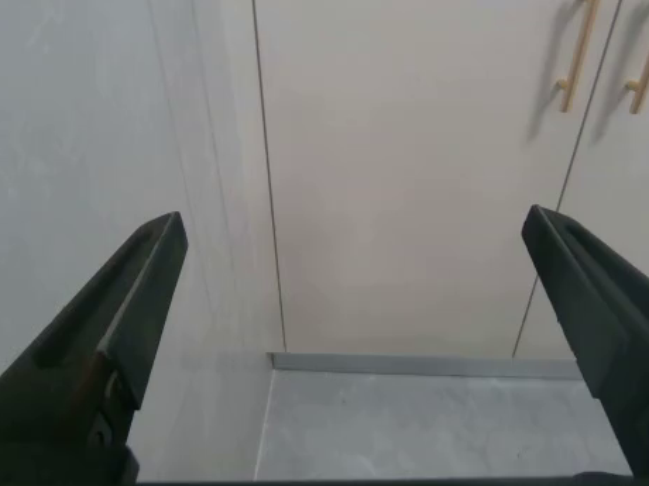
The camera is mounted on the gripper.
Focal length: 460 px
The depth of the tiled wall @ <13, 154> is 7.9 in.
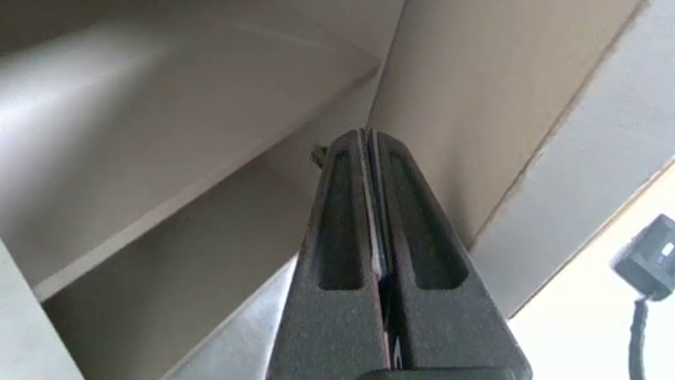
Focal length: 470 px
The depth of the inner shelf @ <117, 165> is 13.6 in.
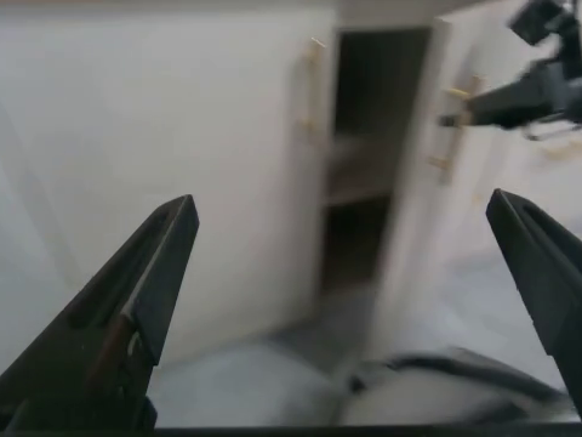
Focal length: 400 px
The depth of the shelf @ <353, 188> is 27.7 in.
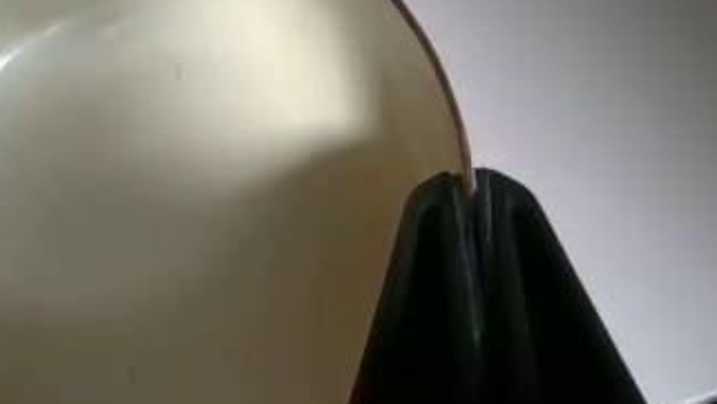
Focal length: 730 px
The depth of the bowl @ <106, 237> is 6.6 in.
